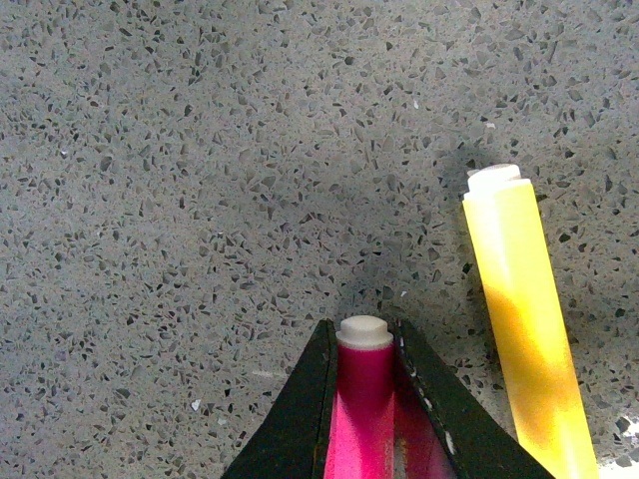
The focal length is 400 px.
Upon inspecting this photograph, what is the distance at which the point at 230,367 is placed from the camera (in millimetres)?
109

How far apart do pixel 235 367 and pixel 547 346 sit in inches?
3.02

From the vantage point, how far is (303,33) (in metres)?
0.104

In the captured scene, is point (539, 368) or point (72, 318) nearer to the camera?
point (539, 368)

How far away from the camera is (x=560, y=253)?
9.3 cm

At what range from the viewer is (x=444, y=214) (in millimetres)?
98

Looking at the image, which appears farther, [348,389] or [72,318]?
[72,318]

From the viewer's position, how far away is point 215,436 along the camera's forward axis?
110 millimetres

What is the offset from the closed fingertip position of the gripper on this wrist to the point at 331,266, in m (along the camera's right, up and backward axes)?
(-0.005, 0.017, -0.003)

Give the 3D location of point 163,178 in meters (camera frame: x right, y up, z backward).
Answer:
(-0.044, 0.019, -0.112)

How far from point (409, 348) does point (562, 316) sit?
4.0 cm

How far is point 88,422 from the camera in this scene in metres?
0.118

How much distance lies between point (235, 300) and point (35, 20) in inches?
4.11

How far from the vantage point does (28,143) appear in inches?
4.72

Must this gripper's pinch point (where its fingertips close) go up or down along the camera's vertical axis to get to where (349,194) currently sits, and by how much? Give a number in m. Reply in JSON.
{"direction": "up", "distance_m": 0.035}

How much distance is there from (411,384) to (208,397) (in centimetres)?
6.3

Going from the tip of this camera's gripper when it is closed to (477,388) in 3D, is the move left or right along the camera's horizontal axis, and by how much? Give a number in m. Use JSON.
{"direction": "right", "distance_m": 0.031}

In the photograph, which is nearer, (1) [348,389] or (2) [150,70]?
(1) [348,389]

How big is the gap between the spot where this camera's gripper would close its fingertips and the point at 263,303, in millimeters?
25

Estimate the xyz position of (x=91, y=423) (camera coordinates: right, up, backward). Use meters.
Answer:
(-0.068, -0.054, -0.118)

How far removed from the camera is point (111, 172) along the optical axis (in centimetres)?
11.5

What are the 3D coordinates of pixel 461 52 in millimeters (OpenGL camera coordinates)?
(35, 47, -96)

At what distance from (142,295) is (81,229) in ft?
0.092

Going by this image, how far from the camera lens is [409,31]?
99 mm

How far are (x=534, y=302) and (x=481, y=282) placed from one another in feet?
0.049
